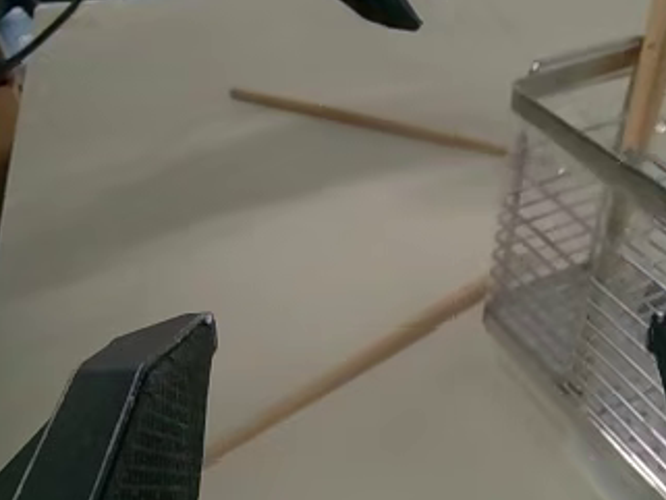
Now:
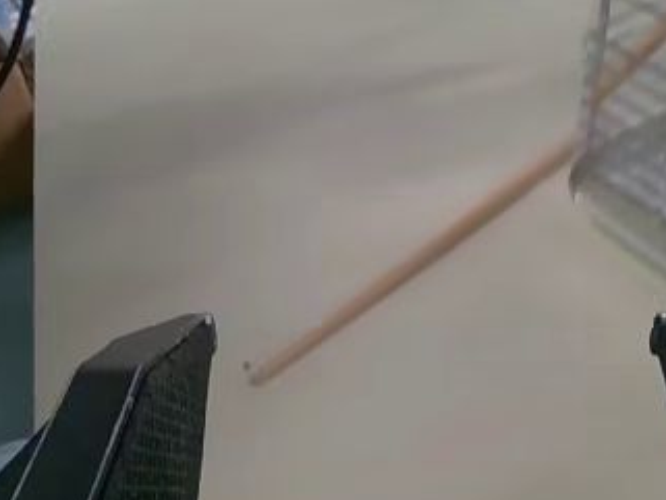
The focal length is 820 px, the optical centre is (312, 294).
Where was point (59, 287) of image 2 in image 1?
[0, 364]
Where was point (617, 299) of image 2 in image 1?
[505, 442]
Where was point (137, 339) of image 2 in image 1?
on the gripper
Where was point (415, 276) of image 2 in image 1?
[327, 396]
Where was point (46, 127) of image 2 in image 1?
[15, 197]
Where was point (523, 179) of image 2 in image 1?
[444, 309]
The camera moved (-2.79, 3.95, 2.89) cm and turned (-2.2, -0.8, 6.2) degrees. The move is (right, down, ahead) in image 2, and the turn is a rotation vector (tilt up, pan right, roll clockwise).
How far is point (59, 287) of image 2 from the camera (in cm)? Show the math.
Match in image 1: (0, 364)
Lens distortion: small
Without the rotation = (0, 364) rotated by (2.2, 0.8, -6.2) degrees = (22, 365)
Parallax in y = 365 - 287 = 78 px
Pixels from centre = 365 - 294 = 71 px
Depth = (focal length · move down - pixels from centre · move ahead) / parallax = (820 · 3.95 - 71 · 2.89) / 78 = (3239 - 205.19) / 78 = 3033.81 / 78 = 38.9 cm
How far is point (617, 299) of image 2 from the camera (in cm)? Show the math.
Match in image 1: (505, 442)
Lens distortion: small
Without the rotation = (505, 442) rotated by (2.2, 0.8, -6.2) degrees = (529, 388)
Parallax in y = 388 - 299 = 89 px
Pixels from centre = 388 - 294 = 94 px
Depth = (focal length · move down - pixels from centre · move ahead) / parallax = (820 · 3.95 - 94 · 2.89) / 89 = (3239 - 271.66) / 89 = 2967.34 / 89 = 33.3 cm
